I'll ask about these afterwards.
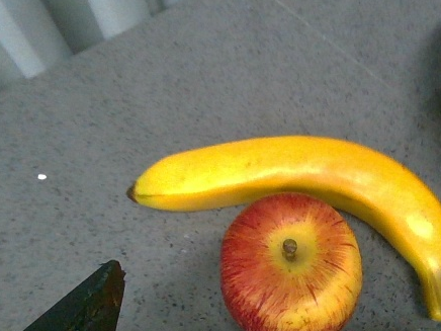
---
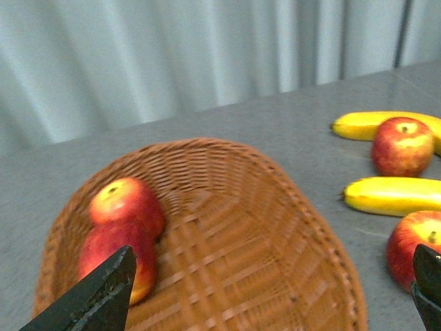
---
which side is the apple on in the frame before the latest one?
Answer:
right
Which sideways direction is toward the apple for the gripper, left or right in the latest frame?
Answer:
right
